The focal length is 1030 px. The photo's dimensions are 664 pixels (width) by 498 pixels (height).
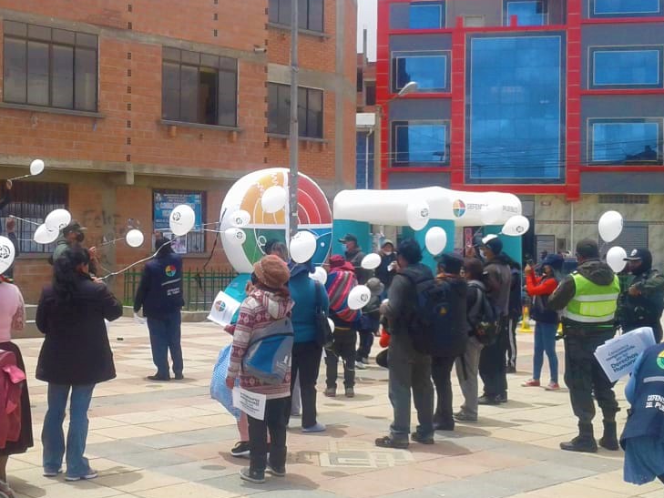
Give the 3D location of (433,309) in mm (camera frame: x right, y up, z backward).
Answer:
(895, -534, -9161)

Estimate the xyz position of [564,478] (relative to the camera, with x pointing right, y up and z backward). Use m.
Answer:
(1.87, -1.85, -8.35)

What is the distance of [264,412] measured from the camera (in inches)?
303

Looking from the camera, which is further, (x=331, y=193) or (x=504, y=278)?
(x=331, y=193)

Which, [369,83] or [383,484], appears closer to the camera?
[383,484]

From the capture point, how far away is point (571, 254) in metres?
42.2

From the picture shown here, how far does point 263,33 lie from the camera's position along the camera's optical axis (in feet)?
94.3

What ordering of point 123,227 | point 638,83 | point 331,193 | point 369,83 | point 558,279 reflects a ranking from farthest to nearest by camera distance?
point 369,83
point 638,83
point 331,193
point 123,227
point 558,279

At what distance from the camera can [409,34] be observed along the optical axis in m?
49.3

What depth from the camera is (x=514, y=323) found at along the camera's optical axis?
1439 centimetres

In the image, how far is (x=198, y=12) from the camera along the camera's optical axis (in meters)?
27.2

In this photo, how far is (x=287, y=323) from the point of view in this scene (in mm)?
7919

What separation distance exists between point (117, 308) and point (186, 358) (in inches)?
322

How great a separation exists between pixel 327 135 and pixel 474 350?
20.7 meters

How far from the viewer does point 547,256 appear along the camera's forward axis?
1347 cm

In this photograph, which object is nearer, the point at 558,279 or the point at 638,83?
the point at 558,279

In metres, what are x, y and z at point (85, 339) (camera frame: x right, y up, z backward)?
(-1.82, -0.67, -7.52)

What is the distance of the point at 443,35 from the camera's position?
161 feet

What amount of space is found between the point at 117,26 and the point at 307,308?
18.1 meters

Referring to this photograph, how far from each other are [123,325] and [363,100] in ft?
114

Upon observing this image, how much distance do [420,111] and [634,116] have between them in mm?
9661

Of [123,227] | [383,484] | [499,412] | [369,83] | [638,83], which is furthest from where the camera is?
[369,83]

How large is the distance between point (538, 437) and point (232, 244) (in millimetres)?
4992
